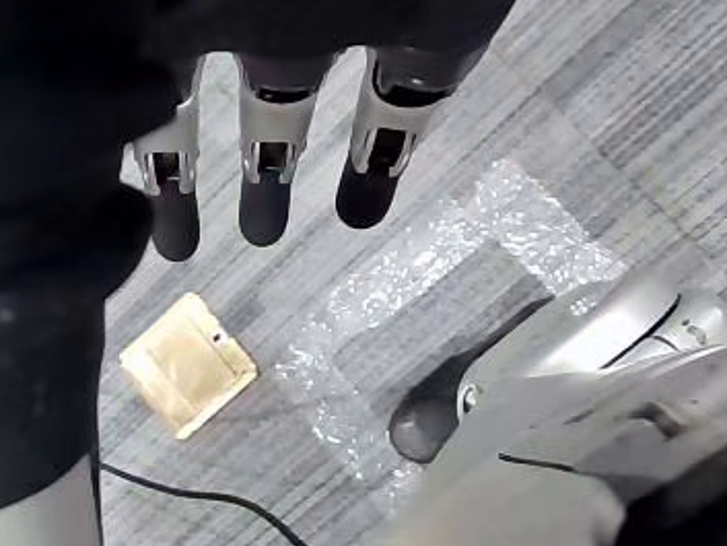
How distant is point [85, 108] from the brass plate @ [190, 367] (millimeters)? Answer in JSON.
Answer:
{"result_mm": 551}
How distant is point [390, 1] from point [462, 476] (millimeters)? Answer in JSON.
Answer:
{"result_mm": 125}
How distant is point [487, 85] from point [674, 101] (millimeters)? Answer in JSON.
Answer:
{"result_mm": 143}
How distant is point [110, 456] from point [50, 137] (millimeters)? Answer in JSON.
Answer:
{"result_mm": 601}
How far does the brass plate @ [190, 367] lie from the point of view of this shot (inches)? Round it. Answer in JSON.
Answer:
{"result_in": 22}
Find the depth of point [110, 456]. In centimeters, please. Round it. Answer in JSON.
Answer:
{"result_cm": 57}
